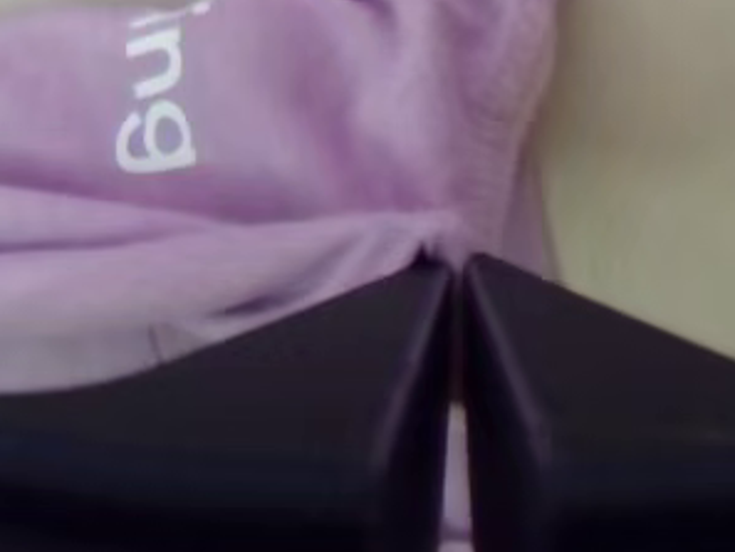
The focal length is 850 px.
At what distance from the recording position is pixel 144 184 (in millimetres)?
171

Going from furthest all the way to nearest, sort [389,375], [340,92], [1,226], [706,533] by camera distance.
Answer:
[1,226] → [340,92] → [389,375] → [706,533]

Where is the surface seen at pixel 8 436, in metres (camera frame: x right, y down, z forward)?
(-0.020, 0.010, 0.044)

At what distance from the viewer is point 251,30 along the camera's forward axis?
0.524 ft

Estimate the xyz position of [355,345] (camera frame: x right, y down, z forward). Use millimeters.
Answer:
(-1, 6, 73)

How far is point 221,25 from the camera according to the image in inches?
6.36

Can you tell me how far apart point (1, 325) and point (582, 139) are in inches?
5.47

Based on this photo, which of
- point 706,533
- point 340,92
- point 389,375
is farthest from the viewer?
point 340,92

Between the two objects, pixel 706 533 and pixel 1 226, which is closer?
pixel 706 533

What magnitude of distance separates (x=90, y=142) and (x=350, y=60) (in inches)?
2.38

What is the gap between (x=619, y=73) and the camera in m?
0.157

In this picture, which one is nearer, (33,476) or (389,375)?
(33,476)

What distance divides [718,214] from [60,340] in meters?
0.146

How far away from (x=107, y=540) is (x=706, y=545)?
3.2cm

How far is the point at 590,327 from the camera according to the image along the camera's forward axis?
0.239 feet

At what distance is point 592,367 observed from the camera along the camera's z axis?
0.062 meters

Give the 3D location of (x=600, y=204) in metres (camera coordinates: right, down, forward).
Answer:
(0.045, -0.013, 0.163)

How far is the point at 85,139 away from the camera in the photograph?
17.4 centimetres

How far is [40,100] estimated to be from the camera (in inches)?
6.96

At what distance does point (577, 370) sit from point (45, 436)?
1.48 inches

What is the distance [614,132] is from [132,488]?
137mm

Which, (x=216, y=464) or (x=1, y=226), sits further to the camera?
(x=1, y=226)

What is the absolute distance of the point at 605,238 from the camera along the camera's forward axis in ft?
0.536
